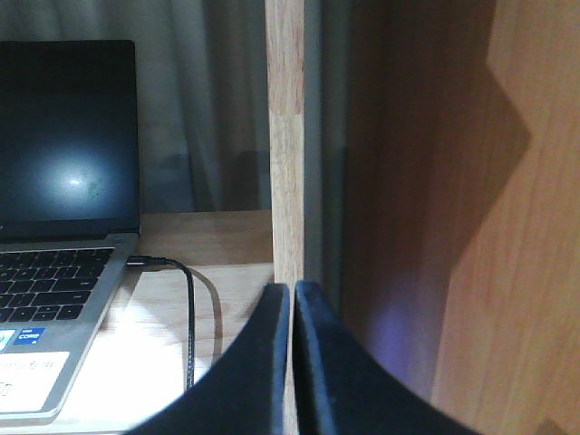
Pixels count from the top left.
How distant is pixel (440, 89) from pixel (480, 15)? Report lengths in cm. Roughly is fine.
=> Around 8 cm.
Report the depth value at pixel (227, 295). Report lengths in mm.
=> Around 430 mm.
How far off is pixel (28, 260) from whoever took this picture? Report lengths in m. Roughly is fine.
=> Around 0.46 m.
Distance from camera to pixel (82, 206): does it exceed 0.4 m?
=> Yes.
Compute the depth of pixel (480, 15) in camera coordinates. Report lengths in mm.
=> Around 345 mm.
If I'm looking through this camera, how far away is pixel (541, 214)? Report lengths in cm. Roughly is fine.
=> Around 29 cm.
